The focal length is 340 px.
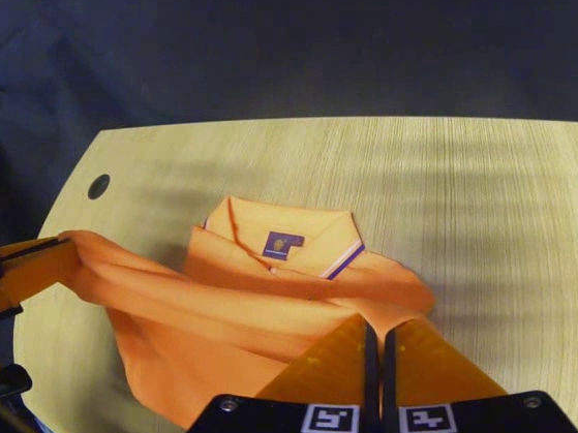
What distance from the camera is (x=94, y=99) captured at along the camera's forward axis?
0.510 metres

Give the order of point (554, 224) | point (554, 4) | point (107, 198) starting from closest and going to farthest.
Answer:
point (554, 4) < point (554, 224) < point (107, 198)

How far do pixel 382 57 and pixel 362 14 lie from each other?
5.8cm

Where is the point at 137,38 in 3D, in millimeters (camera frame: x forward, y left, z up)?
(340, 215, 241)

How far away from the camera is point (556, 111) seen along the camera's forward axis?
265 millimetres

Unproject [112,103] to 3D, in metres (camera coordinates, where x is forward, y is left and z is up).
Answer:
(0.510, 0.334, 0.208)

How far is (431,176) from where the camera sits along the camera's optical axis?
0.318 meters

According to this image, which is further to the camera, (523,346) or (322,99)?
(322,99)

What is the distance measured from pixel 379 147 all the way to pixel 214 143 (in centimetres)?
23.6

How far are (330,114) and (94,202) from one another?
1.354 feet

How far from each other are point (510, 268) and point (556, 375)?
0.123 m

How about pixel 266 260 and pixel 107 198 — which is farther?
pixel 107 198

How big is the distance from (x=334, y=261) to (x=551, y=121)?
0.317 meters

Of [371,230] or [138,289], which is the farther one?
[371,230]

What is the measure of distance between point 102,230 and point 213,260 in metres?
0.230

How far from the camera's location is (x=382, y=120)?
377mm

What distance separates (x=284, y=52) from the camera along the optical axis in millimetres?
312

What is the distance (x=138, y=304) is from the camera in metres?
0.217

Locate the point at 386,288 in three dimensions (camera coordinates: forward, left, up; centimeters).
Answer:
(26.9, -8.0, -7.2)

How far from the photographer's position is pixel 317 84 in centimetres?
34.9

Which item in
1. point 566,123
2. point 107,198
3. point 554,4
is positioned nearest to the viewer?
point 554,4

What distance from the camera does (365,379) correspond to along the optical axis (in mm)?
94

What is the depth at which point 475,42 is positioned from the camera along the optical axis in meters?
0.226
